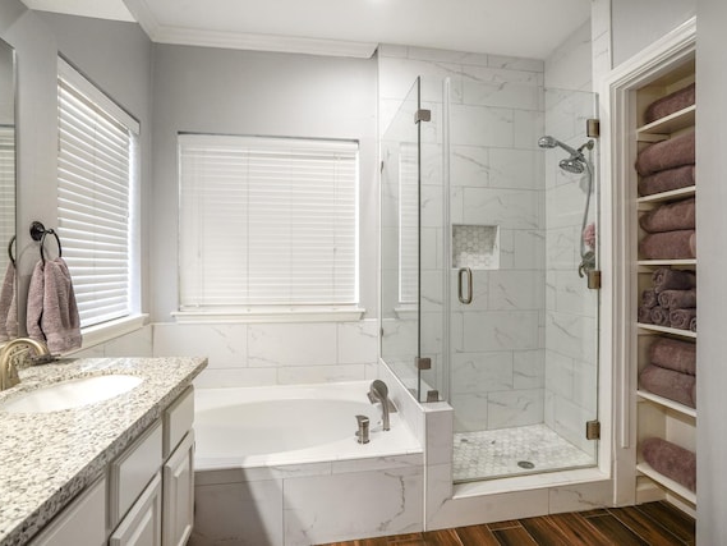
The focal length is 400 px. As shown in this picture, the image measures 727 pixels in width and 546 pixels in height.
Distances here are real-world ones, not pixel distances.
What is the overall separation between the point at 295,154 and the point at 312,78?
0.51 meters

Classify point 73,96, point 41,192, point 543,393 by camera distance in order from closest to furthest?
point 41,192 < point 73,96 < point 543,393

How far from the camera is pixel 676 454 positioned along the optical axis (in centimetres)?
175

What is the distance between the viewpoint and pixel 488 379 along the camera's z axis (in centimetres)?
227

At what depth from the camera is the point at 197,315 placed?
2613 mm

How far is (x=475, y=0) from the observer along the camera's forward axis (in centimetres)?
220

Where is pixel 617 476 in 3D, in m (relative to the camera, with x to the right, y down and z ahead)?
(1.25, 1.00, 1.94)

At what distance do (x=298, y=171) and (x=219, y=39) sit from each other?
3.07ft

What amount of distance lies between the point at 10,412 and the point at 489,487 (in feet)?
6.04

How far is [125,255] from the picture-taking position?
2.41 m

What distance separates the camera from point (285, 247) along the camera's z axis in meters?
2.71

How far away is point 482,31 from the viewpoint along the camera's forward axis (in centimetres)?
250

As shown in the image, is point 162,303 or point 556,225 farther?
point 162,303

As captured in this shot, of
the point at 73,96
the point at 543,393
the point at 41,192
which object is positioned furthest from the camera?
the point at 543,393

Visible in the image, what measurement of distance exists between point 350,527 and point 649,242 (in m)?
1.90

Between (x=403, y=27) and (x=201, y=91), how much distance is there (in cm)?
134

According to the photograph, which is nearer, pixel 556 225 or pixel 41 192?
pixel 41 192

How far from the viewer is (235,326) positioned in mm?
2645

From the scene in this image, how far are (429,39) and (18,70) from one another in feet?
7.08

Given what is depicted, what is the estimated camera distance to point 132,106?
7.63 ft

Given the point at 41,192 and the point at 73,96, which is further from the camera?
the point at 73,96

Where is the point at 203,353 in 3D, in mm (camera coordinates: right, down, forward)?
(-1032, 522, 2627)

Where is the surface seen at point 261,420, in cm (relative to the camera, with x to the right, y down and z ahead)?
(-62, 89, 244)
